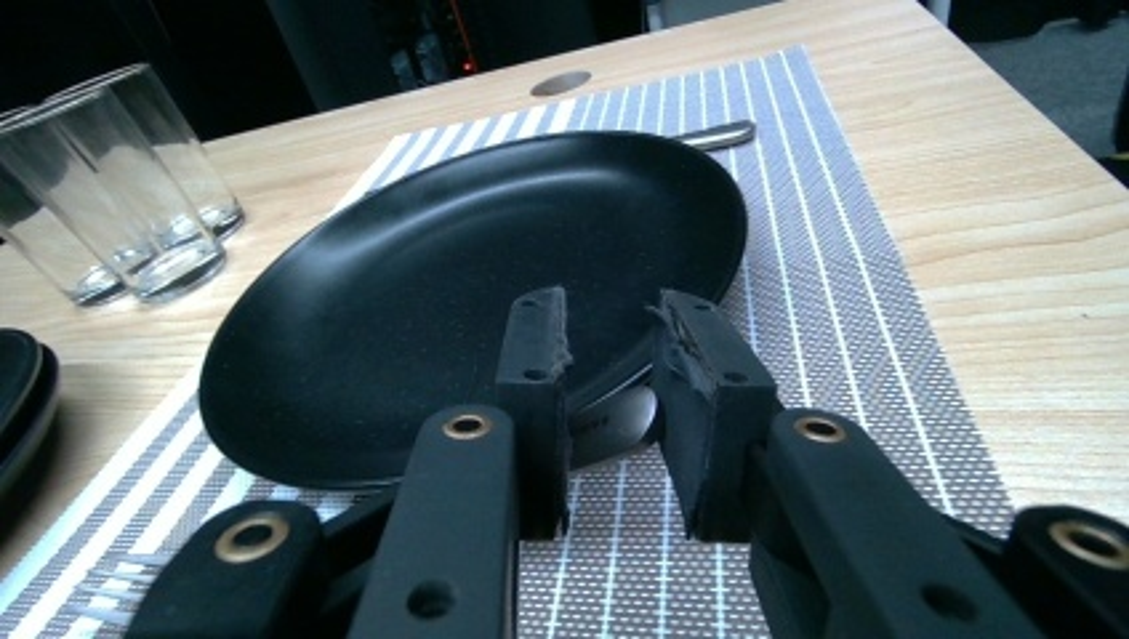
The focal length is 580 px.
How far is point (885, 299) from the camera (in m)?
0.185
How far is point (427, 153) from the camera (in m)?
0.416
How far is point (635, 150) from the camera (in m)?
0.263
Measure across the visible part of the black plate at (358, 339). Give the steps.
Physical size: about 19.9 cm
Edge pixels: (200, 404), (740, 198)
Apparent size = sqrt((740 - 200)^2 + (404 - 198)^2) = 578 px
